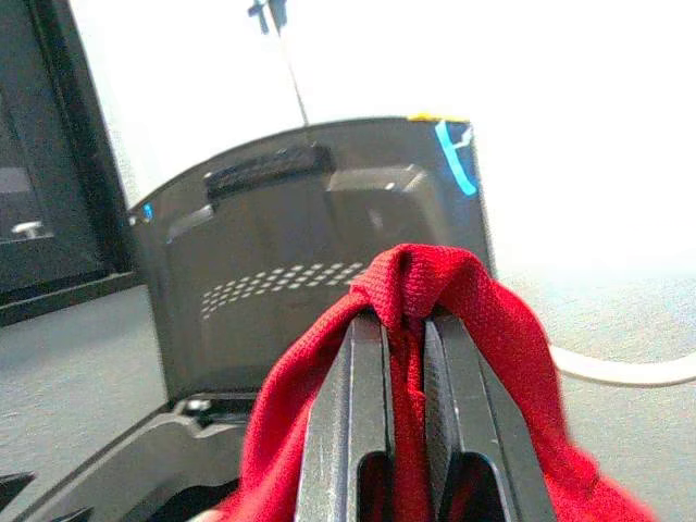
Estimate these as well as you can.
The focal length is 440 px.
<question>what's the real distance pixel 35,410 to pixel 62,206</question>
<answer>~30.2 cm.</answer>
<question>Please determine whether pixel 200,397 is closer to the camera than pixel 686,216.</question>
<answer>No.</answer>
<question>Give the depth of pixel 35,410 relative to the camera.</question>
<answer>~60.0 cm.</answer>
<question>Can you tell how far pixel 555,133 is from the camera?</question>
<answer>~50.0 cm.</answer>
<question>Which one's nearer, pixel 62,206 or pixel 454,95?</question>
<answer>Pixel 454,95.</answer>
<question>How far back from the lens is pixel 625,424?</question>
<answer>~50.4 cm.</answer>
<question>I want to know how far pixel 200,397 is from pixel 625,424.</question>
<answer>~50.3 cm.</answer>
